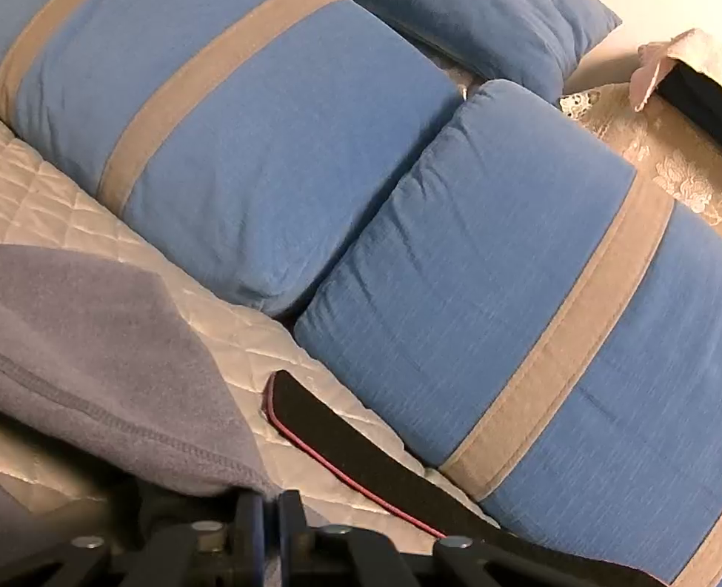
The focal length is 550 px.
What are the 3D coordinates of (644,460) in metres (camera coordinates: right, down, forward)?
(0.226, 0.119, 0.375)

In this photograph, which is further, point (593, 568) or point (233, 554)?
point (593, 568)

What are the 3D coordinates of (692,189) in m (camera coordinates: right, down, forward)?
(0.373, -0.126, 0.526)

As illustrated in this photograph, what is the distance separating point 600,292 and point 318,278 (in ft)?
0.770

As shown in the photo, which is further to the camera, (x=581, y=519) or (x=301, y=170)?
(x=301, y=170)

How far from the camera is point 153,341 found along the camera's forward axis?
0.189 metres

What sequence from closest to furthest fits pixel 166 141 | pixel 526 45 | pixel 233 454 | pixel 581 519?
pixel 233 454 → pixel 581 519 → pixel 166 141 → pixel 526 45

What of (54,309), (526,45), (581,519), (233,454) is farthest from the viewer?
(526,45)

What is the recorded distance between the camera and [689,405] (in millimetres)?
380

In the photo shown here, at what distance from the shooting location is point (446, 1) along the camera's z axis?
0.556 metres

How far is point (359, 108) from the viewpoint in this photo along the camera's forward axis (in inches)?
18.94

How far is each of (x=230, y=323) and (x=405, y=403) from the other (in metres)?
0.146

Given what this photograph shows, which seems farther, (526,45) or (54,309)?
(526,45)

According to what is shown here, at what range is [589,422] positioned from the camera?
387mm

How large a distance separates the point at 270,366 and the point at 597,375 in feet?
0.812

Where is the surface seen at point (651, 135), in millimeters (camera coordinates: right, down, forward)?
(328, -183, 537)

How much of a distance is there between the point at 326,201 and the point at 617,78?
54.1 centimetres

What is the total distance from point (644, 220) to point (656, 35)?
0.481 metres

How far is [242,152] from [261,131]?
1.01 inches

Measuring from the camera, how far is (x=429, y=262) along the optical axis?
0.430m

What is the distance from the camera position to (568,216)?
1.408 feet

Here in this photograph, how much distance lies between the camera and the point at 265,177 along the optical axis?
450 millimetres

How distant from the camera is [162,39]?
18.52 inches
